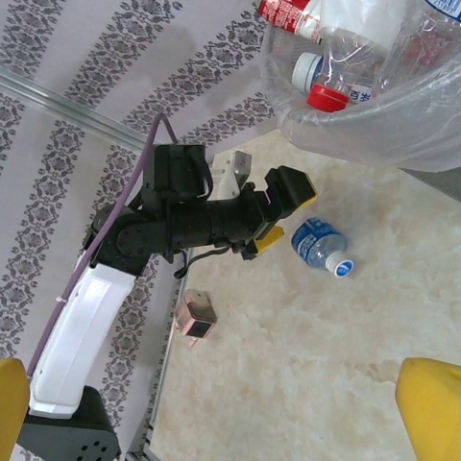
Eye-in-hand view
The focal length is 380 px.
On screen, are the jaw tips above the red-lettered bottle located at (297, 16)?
No.
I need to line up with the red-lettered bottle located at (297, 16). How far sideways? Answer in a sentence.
The lateral move that lines the hand up with the red-lettered bottle located at (297, 16) is 7.6 cm to the right.
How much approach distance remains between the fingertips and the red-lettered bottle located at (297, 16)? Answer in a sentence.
Ignoring sideways offset, the red-lettered bottle located at (297, 16) is ahead of the fingertips along the gripper's pointing direction by 30.8 cm.
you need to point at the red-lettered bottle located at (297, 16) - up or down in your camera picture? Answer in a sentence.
In image space, the end effector points at the red-lettered bottle located at (297, 16) after moving up.
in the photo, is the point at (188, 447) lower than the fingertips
Yes.
